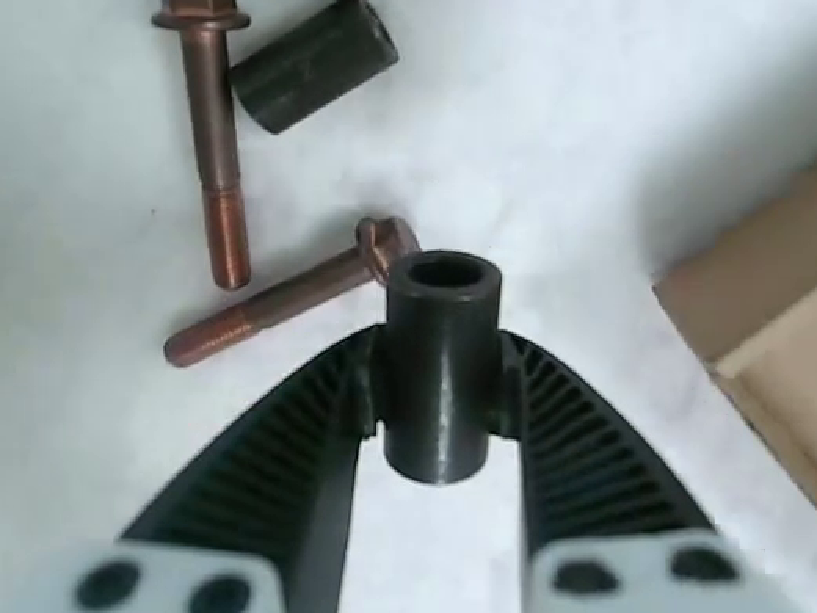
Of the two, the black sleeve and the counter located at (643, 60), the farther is the counter.
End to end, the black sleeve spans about 4 cm.
